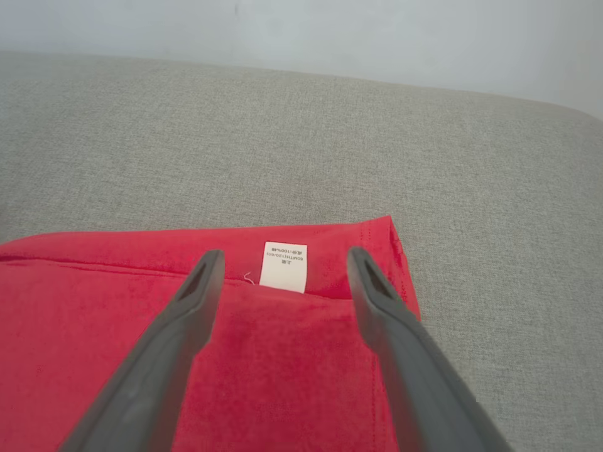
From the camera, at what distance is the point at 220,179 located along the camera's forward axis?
240 mm

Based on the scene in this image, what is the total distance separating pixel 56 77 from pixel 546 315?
478 mm

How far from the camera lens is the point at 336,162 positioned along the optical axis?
0.851ft

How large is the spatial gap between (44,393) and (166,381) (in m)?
0.12

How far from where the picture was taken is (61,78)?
1.025 feet

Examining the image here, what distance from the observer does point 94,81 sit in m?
0.31

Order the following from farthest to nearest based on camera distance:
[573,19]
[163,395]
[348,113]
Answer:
[573,19]
[348,113]
[163,395]

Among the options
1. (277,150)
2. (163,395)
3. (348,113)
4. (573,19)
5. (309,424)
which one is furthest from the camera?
(573,19)

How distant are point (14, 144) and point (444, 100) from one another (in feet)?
1.33

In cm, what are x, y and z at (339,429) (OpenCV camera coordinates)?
(1.8, 9.6, 13.7)

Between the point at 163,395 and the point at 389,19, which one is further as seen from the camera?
the point at 389,19

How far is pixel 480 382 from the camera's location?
0.572 ft

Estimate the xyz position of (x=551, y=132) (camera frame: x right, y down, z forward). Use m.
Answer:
(0.258, -0.097, 0.322)

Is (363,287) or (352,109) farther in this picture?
(352,109)

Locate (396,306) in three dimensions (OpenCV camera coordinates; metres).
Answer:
(0.026, 0.022, 0.084)

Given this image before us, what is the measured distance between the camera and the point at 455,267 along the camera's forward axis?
0.698ft

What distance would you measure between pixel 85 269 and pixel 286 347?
0.12 m

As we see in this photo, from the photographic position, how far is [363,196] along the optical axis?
0.791ft

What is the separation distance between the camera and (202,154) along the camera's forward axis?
254 mm

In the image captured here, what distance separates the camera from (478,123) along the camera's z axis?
31.3cm

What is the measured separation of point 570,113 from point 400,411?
0.44m

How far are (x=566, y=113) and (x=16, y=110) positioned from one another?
575mm

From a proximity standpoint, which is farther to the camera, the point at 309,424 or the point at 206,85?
the point at 206,85
